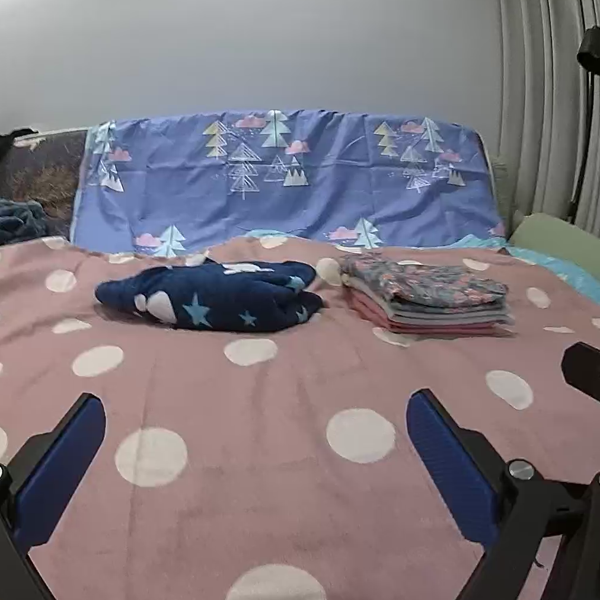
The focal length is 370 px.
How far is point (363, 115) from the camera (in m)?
1.156
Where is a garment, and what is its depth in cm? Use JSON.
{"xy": [254, 297], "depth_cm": 53.2}
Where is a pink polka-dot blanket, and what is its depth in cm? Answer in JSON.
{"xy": [257, 508], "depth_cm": 25.9}
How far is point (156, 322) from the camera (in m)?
0.622
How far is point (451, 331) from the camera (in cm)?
48.3
